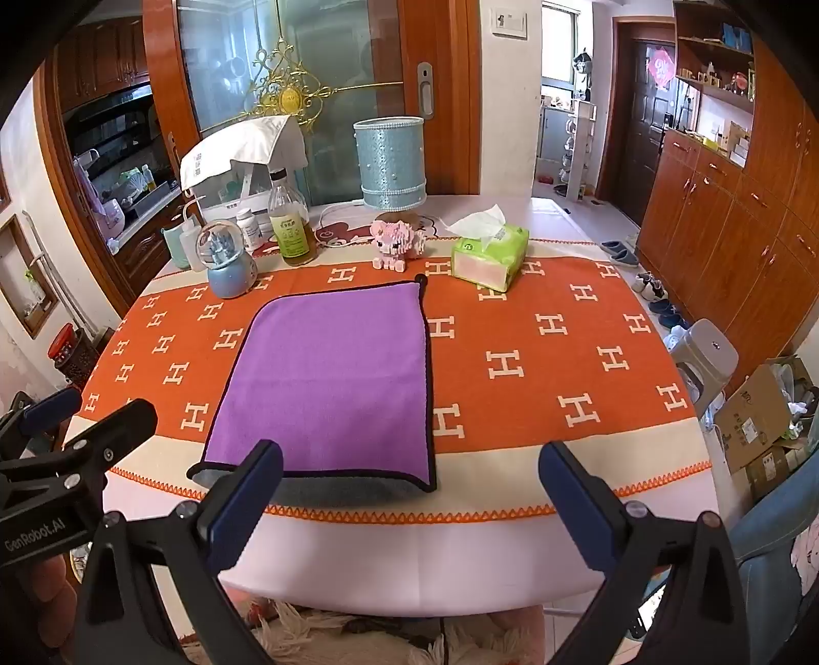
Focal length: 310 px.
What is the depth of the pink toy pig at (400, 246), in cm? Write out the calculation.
True size: about 8.7 cm
Endpoints: (374, 245), (423, 247)
Apparent size = sqrt((423 - 374)^2 + (247 - 245)^2) = 49 px
Distance from the camera = focal length * true size / apparent size = 310 * 8.7 / 49 = 55.0 cm
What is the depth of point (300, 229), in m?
0.526
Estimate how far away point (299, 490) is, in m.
0.299
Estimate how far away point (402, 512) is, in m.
0.285
